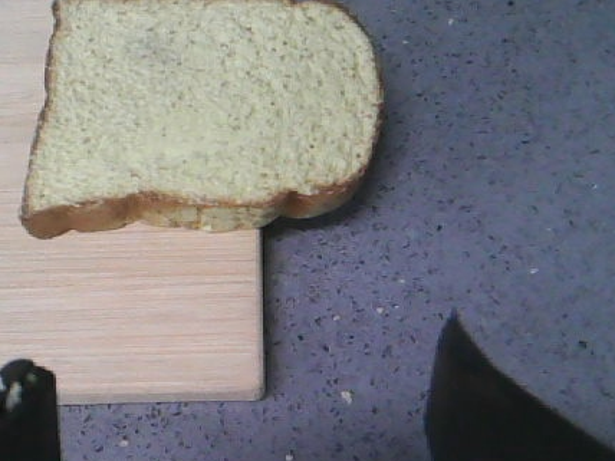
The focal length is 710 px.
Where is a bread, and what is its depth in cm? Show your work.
Location: (210, 112)
Edges: (40, 117), (379, 111)
Apparent span = √((379 − 40)² + (117 − 111)²) = 339 px
Physical span ≈ 13.8 cm
Distance = focal length × physical span / apparent span = 710 × 13.8 / 339 = 28.9 cm
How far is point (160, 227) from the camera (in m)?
0.285
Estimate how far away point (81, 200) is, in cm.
27.2
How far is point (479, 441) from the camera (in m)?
0.094
